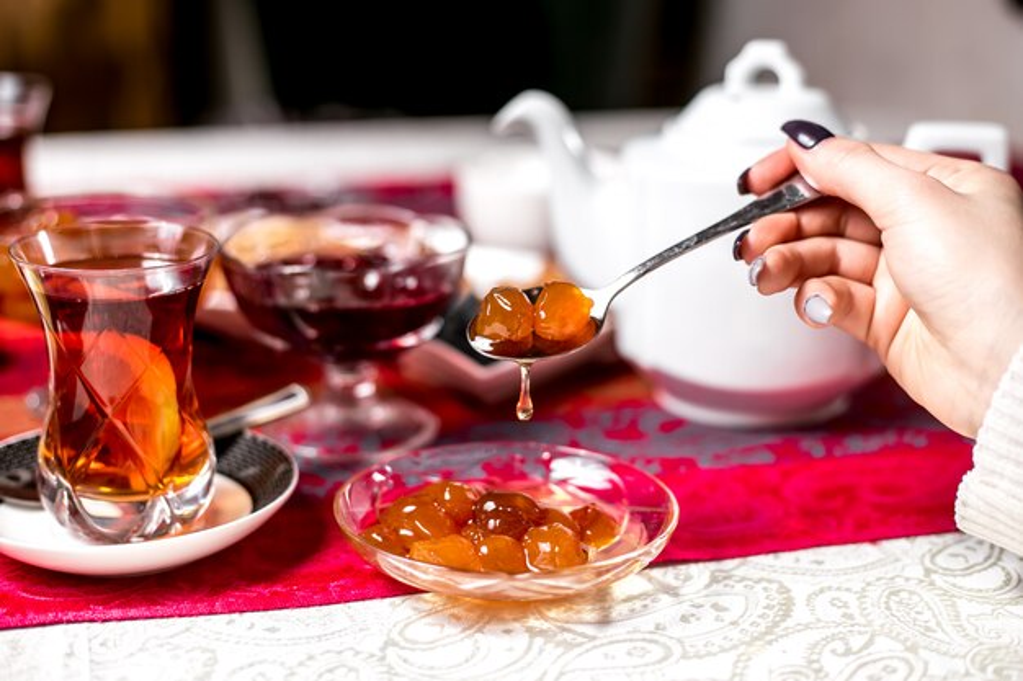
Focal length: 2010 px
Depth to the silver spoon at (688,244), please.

about 65.4 centimetres

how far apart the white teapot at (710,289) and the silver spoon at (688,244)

about 6.9 centimetres

